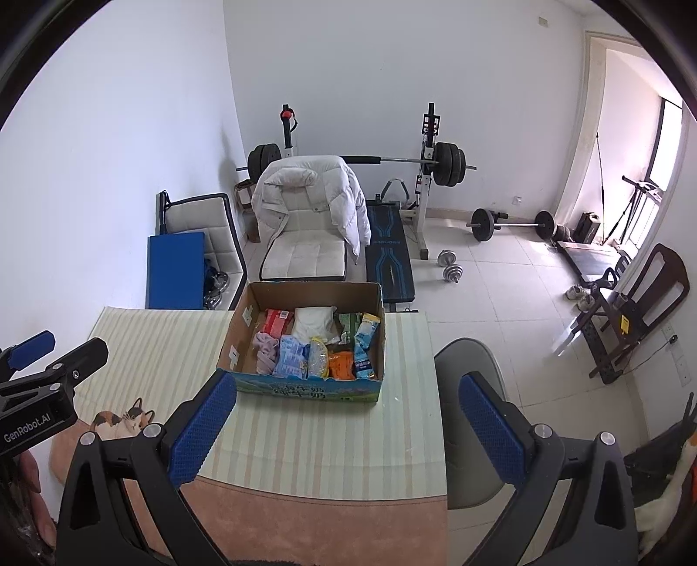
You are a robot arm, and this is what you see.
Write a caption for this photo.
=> A box of packaged snacks sits on a striped tablecloth in a room with home gym equipment.
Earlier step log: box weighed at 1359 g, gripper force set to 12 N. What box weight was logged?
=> The logged box weight was 1359 g.
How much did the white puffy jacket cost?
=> I can't tell the jacket's price from a photo.
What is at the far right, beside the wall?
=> It is a dark brown wooden chair.
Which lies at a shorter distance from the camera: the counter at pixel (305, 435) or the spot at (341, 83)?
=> The counter at pixel (305, 435).
